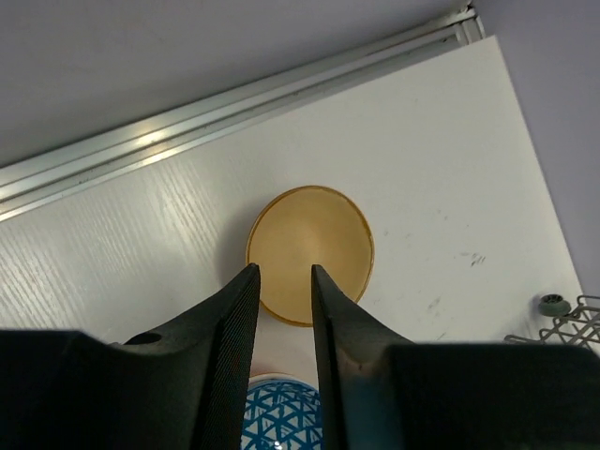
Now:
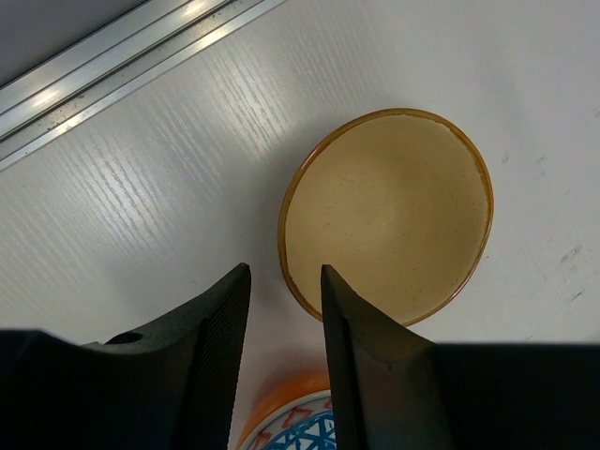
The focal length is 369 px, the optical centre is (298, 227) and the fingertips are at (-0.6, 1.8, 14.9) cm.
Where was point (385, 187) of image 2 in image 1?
[309, 241]
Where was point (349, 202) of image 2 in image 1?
[286, 250]
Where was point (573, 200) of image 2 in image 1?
[431, 265]
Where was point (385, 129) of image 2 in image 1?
[306, 199]
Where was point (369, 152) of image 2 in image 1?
[297, 216]
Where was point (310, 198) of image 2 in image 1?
[261, 245]
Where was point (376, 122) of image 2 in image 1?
[300, 193]
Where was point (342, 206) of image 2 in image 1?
[282, 252]
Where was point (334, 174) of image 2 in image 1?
[276, 229]
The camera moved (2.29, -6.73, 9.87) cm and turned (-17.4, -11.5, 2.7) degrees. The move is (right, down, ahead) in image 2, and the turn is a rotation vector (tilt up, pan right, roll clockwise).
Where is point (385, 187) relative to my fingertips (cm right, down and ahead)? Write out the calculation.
Same point in image 1: (309, 241)
Lens distortion: small
Without the rotation = (309, 241) rotated by (17.4, 11.5, -2.7) degrees = (385, 123)
Shift in y = 123 − 187 = -64 px
Pixels from centre = 123 − 227 = -104 px
Depth = (focal length × move down − pixels from centre × move ahead) ÷ shift = (369 × (-6.73) − (-104) × 9.87) ÷ (-64) = (-2483.37 − (-1026.48)) ÷ (-64) = -1456.89 ÷ (-64) = 22.8 cm
Right of the camera = (x − centre x) × depth ÷ focal length = (385 − 298) × 22.8 ÷ 369 = 5.4 cm
Down from the camera = (y − centre y) × depth ÷ focal length = (187 − 227) × 22.8 ÷ 369 = -2.5 cm
From the fingertips = (right, down, depth) − fingertips = (5.4, -2.5, 22.8) − (-0.6, 1.8, 14.9) = (6.0, -4.3, 7.9) cm
Is that point where the fingertips would close? no
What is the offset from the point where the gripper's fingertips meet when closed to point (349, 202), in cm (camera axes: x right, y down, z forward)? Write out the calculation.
Same point in image 1: (286, 250)
Lens distortion: small
Without the rotation = (286, 250) rotated by (17.4, 11.5, -2.7) degrees = (360, 134)
Shift in y = 134 − 202 = -68 px
Pixels from centre = 134 − 227 = -93 px
Depth = (focal length × move down − pixels from centre × move ahead) ÷ shift = (369 × (-6.73) − (-93) × 9.87) ÷ (-68) = (-2483.37 − (-917.91)) ÷ (-68) = -1565.46 ÷ (-68) = 23.0 cm
Right of the camera = (x − centre x) × depth ÷ focal length = (349 − 298) × 23.0 ÷ 369 = 3.2 cm
Down from the camera = (y − centre y) × depth ÷ focal length = (202 − 227) × 23.0 ÷ 369 = -1.6 cm
From the fingertips = (right, down, depth) − fingertips = (3.2, -1.6, 23.0) − (-0.6, 1.8, 14.9) = (3.8, -3.4, 8.1) cm
Is that point where the fingertips would close? no
